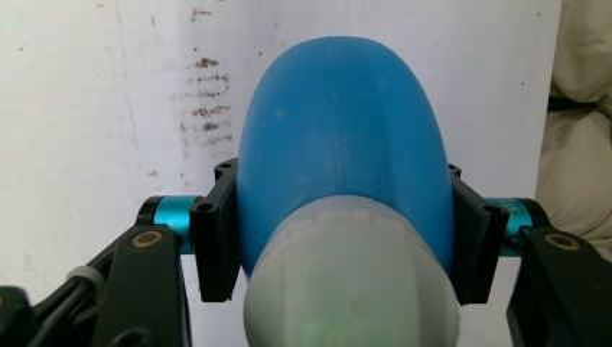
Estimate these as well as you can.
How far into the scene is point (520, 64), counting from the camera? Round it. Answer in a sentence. Point (520, 64) lies at roughly 21 cm from the camera.
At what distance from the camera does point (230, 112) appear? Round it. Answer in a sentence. The range from the camera to point (230, 112) is 23 cm.
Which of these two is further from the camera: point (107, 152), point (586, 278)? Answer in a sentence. When point (107, 152) and point (586, 278) are compared by camera distance, the farther is point (107, 152).
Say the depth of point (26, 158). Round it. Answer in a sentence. Measured from the camera, point (26, 158) is 25 cm away.
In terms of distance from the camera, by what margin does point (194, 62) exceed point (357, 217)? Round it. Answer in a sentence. From the camera, point (194, 62) is more distant than point (357, 217) by 16 cm.
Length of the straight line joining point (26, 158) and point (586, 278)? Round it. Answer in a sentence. The 3D distance between point (26, 158) and point (586, 278) comes to 34 cm.
